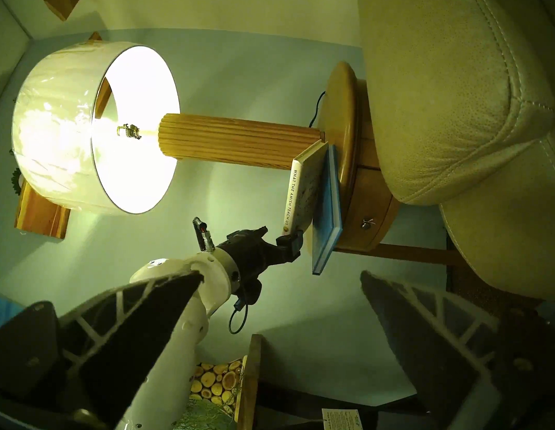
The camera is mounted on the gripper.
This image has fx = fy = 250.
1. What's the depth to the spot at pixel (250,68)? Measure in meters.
About 1.141 m.
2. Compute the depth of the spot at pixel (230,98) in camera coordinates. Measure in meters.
About 1.099 m.
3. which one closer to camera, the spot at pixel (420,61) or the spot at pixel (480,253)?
The spot at pixel (420,61).
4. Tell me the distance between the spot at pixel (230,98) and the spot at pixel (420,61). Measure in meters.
About 1.060 m.
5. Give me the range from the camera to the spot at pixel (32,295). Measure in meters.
About 0.880 m.
